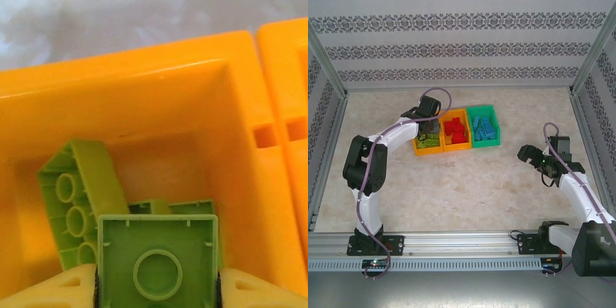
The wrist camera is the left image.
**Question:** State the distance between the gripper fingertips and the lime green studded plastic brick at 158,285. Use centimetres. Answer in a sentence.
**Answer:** The lime green studded plastic brick at 158,285 is located 1.3 centimetres from the end effector's fingertips.

